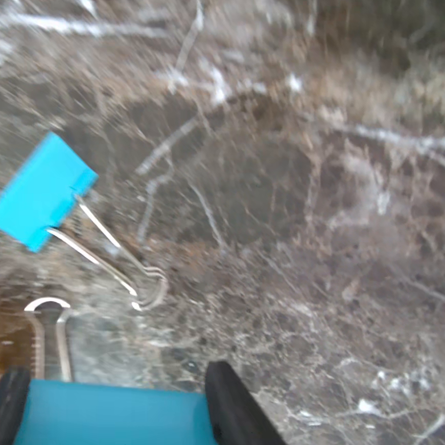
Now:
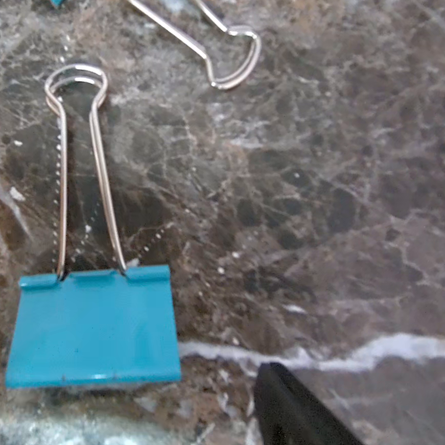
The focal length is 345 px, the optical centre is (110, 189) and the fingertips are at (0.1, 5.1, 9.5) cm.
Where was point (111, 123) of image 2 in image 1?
[71, 329]
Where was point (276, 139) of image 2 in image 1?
[178, 340]
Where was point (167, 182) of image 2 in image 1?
[108, 369]
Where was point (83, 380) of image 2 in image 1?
out of view
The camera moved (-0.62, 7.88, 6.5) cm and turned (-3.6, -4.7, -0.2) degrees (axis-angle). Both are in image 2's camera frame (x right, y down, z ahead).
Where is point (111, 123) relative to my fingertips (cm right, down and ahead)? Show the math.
In image 1: (71, 329)
Lens distortion: small, but non-square pixels can throw off triangulation
Estimated depth: about 12.1 cm
Right of the camera = (x - centre x) * depth / focal length = (111 - 110) * 12.1 / 345 = 0.0 cm
Down from the camera = (y - centre y) * depth / focal length = (123 - 189) * 12.1 / 345 = -2.3 cm
From the fingertips = (right, down, depth) - fingertips = (0.0, -2.3, 12.1) - (0.1, 5.1, 9.5) = (-0.1, -7.4, 2.6) cm
Is that point where the fingertips would close? no
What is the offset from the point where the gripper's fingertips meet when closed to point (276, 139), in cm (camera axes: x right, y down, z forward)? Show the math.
In image 1: (178, 340)
Lens distortion: small, but non-square pixels can throw off triangulation
Estimated depth: about 11.7 cm
Right of the camera = (x - centre x) * depth / focal length = (276 - 110) * 11.7 / 345 = 5.6 cm
Down from the camera = (y - centre y) * depth / focal length = (139 - 189) * 11.7 / 345 = -1.7 cm
From the fingertips = (right, down, depth) - fingertips = (5.6, -1.7, 11.7) - (0.1, 5.1, 9.5) = (5.5, -6.8, 2.2) cm
Is that point where the fingertips would close? no
